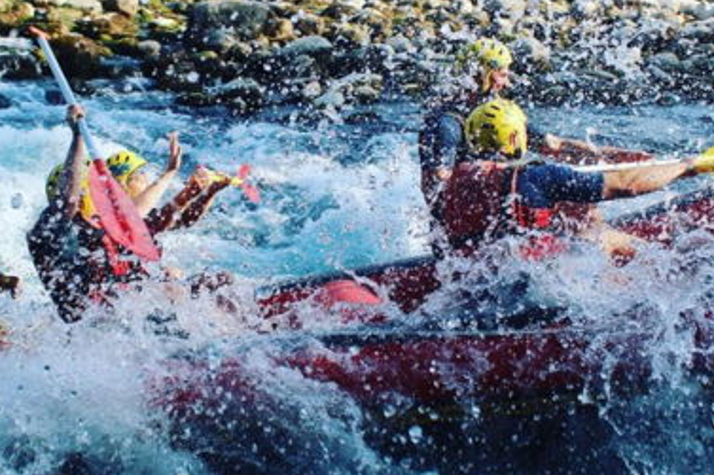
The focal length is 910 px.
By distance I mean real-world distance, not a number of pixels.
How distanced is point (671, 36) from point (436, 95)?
3650 millimetres

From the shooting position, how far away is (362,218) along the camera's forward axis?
6996mm

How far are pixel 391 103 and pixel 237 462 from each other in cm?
632

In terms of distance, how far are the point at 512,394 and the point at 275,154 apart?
490 centimetres

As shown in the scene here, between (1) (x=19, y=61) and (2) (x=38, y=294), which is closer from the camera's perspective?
(2) (x=38, y=294)

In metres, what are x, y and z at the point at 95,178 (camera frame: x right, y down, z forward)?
(-1.12, -0.25, 3.86)

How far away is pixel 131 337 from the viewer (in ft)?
12.6

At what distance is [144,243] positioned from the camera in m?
3.84

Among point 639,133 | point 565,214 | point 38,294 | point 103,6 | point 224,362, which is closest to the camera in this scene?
point 224,362

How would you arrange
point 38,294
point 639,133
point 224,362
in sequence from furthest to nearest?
point 639,133 → point 38,294 → point 224,362

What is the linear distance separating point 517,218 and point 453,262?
373mm

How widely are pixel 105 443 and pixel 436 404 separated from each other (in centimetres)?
138

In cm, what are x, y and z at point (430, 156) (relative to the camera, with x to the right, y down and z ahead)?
(38, -42, 473)

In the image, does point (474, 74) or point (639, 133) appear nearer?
point (474, 74)

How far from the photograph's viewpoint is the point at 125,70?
10.4 m

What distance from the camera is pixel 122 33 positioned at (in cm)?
1155

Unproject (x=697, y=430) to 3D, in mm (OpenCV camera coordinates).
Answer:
(1509, 852, 4136)

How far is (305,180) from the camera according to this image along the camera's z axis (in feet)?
25.5

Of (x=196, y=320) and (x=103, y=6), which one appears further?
(x=103, y=6)

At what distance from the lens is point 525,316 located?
3.95 m

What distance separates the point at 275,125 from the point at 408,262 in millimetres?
4657

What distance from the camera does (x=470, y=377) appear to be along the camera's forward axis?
3.73 meters

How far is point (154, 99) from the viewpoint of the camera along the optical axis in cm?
968
